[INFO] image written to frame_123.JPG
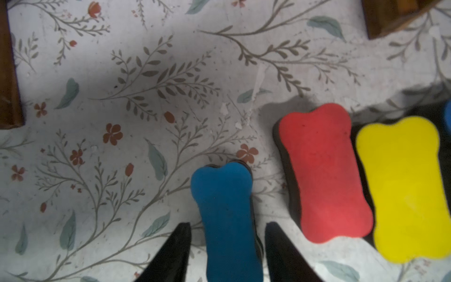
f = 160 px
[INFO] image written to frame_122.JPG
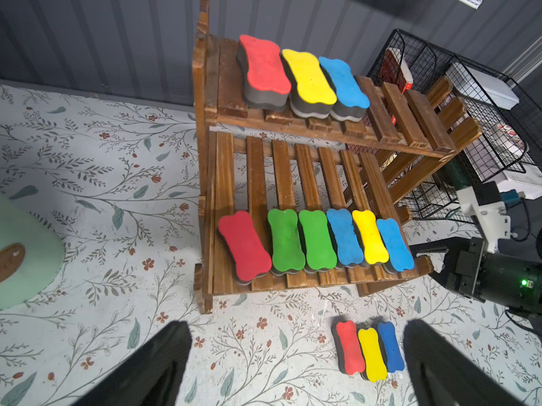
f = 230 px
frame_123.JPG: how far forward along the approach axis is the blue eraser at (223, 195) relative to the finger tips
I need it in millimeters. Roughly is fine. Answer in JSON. {"value_mm": 6}
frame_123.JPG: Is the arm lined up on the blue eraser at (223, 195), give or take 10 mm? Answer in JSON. {"value": false}
